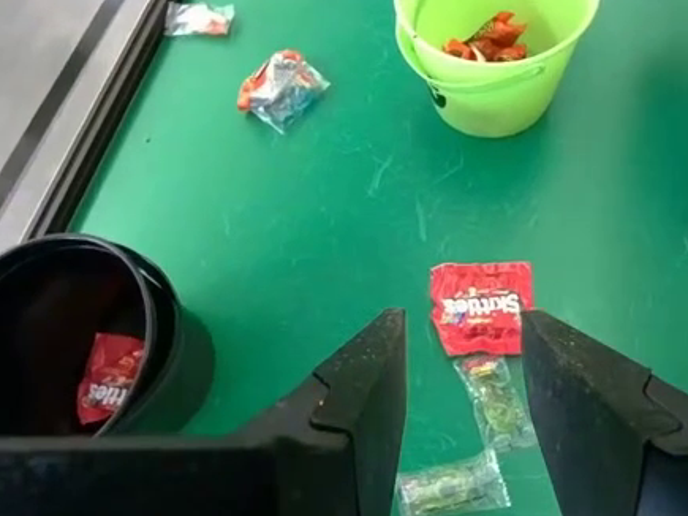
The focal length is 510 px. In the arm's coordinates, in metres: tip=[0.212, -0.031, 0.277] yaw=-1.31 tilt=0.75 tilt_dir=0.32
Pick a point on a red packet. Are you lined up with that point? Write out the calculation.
Red packet: at (483, 292)
Where the gripper would land if lowered vertically: (460, 421)
Error right in the picture: about 0.021 m
Error up in the picture: about 0.095 m
Picture right, in the arm's axes = (cos(yaw), sin(yaw)) = (cos(-1.31), sin(-1.31)) = (0.258, -0.966)
Picture up, in the arm's axes = (-sin(yaw), cos(yaw)) = (0.966, 0.258)
Move = error right * picture right + error up * picture up = 0.021 * (0.258, -0.966) + 0.095 * (0.966, 0.258) = (0.097, 0.004) m
New position = tip + move = (0.212, -0.031) + (0.097, 0.004) = (0.309, -0.027) m
Length of the move = sqrt(0.097^2 + 0.004^2) = 0.097 m
Lined up (within 0.02 m)? 0.097 >= 0.02, so no
